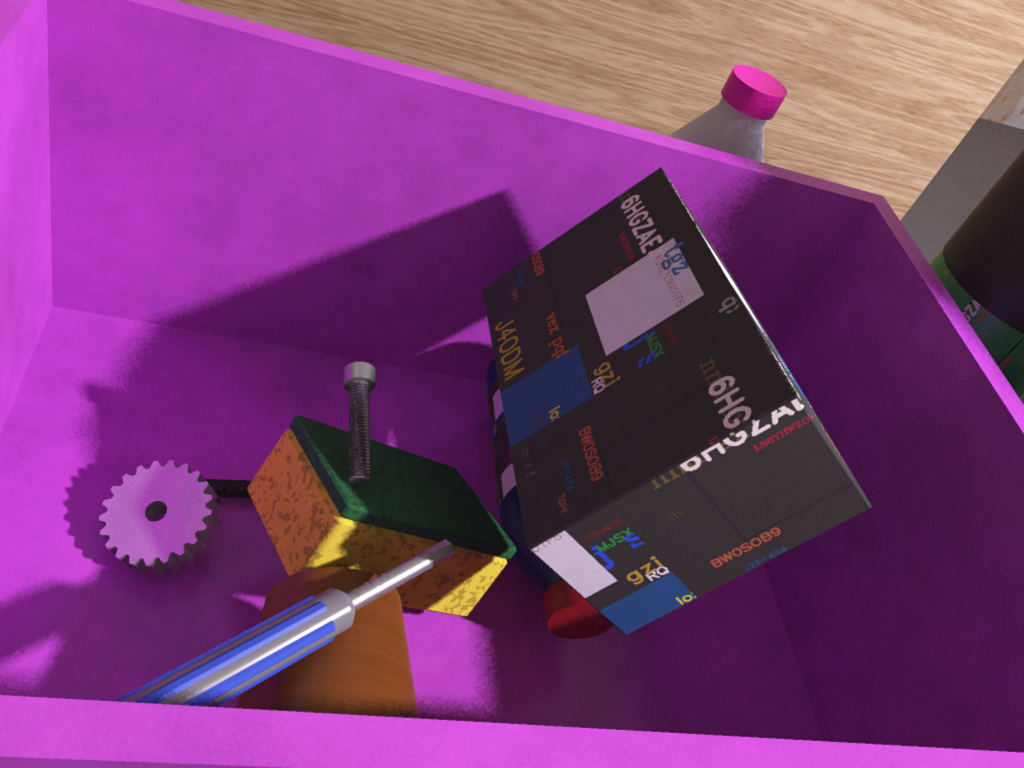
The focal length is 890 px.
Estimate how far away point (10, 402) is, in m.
0.395
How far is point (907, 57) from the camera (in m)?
0.836
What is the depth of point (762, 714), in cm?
41.6
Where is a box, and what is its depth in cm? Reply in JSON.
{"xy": [653, 414], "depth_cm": 28.9}
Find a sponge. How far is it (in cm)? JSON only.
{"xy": [377, 516], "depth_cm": 32.1}
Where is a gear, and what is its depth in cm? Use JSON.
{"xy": [143, 510], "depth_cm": 36.1}
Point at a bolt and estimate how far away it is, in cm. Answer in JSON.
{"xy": [359, 422], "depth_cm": 33.5}
